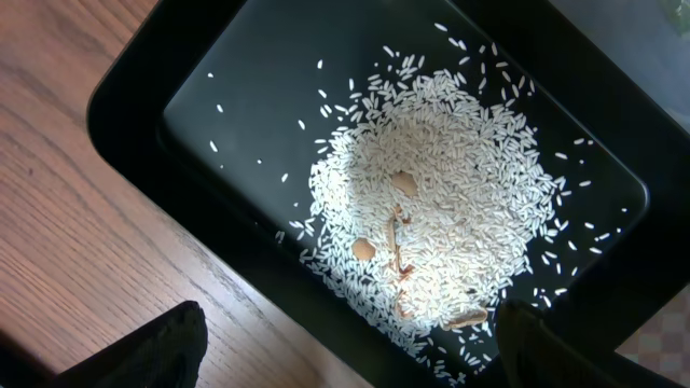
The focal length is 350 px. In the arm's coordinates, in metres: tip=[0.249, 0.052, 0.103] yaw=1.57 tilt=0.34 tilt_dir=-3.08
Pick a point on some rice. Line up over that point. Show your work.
Rice: pixel (432, 205)
Spot straight below the gripper: (350, 231)
Error right in the image ≈ 0.047 m
Error up in the image ≈ 0.016 m
Image right, in the arm's axes = (cos(yaw), sin(yaw)) = (cos(1.57), sin(1.57)) = (0.001, 1.000)
Image up, in the arm's axes = (-sin(yaw), cos(yaw)) = (-1.000, 0.001)
Move = error right × image right + error up × image up = 0.047 × (0.001, 1.000) + 0.016 × (-1.000, 0.001) = (-0.016, 0.047) m
Goal = tip + move = (0.249, 0.052) + (-0.016, 0.047) = (0.233, 0.099) m
Length of the move = √((-0.016)² + 0.047²) = 0.050 m
Lined up before moving (within 0.02 m)? 0.050 ≥ 0.02, so no
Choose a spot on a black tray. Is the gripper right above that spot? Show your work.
Black tray: pixel (128, 119)
Spot straight below the gripper: (350, 231)
Error right in the image ≈ -0.119 m
Error up in the image ≈ 0.062 m
Image right, in the arm's axes = (cos(yaw), sin(yaw)) = (cos(1.57), sin(1.57)) = (0.001, 1.000)
Image up, in the arm's axes = (-sin(yaw), cos(yaw)) = (-1.000, 0.001)
Move = error right × image right + error up × image up = -0.119 × (0.001, 1.000) + 0.062 × (-1.000, 0.001) = (-0.062, -0.119) m
Goal = tip + move = (0.249, 0.052) + (-0.062, -0.119) = (0.187, -0.067) m
Length of the move = √((-0.062)² + (-0.119)²) = 0.134 m
Lined up (within 0.02 m)? 0.134 ≥ 0.02, so no
